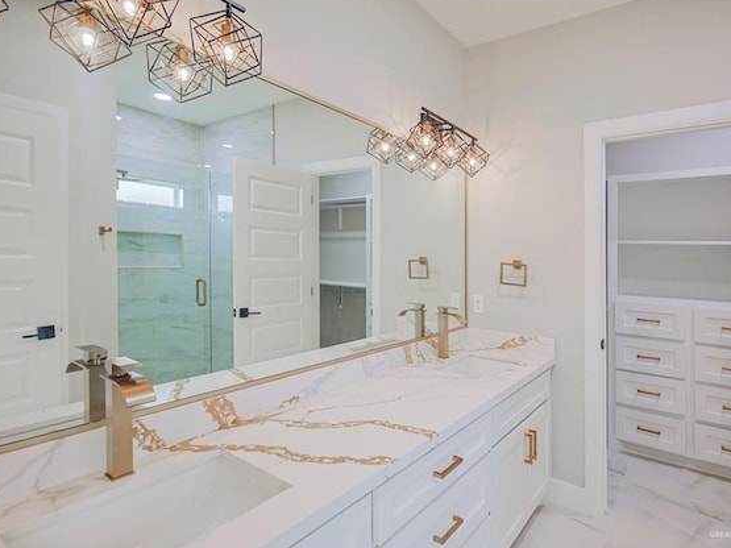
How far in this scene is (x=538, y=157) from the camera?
95.8 inches

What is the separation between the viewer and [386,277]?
7.26 feet

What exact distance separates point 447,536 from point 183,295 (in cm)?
111

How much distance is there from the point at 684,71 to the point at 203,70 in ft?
7.00

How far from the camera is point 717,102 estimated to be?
195 centimetres

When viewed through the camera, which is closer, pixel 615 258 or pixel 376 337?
pixel 376 337

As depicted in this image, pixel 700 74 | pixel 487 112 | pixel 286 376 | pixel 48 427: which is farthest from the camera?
pixel 487 112

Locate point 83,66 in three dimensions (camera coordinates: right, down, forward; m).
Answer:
(-0.69, -0.51, 1.06)

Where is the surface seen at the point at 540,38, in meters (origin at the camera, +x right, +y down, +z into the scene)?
(0.98, -1.31, 2.41)

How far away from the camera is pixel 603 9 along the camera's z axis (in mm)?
2220

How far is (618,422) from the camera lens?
3.05 meters

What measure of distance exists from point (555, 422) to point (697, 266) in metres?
1.69

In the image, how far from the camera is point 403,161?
2253 millimetres

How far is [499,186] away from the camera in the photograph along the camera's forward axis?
8.43 ft

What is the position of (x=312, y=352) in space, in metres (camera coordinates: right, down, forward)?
(-0.22, 0.32, 1.77)

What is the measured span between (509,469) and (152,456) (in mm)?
1399

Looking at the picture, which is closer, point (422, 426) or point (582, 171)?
point (422, 426)

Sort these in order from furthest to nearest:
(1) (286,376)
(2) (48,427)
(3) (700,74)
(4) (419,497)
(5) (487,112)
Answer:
(5) (487,112)
(3) (700,74)
(1) (286,376)
(4) (419,497)
(2) (48,427)

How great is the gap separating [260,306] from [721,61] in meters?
2.28

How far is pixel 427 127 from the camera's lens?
220cm

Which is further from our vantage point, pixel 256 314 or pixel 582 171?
pixel 582 171

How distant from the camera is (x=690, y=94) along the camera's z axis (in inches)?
79.3

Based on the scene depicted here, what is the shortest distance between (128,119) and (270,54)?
22.2 inches
